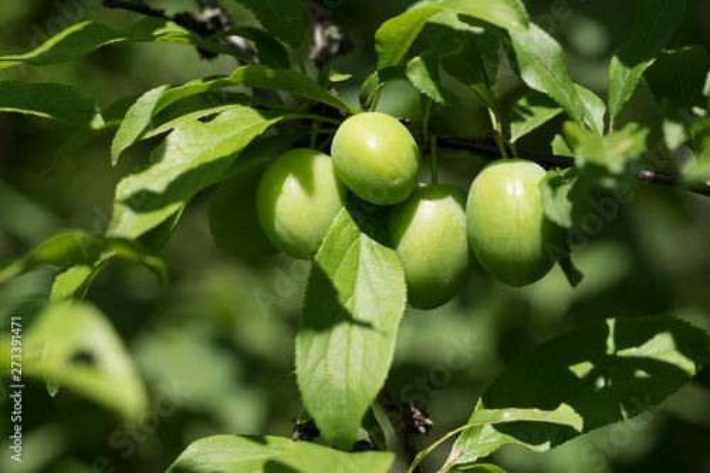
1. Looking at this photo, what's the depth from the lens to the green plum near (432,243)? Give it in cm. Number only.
28.5
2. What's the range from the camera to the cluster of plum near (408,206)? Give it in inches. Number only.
11.5
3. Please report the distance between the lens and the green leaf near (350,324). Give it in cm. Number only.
26.8
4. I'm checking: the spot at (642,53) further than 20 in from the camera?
No.
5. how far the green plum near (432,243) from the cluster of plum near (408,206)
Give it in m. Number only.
0.013
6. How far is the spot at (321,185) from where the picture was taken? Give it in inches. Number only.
11.3
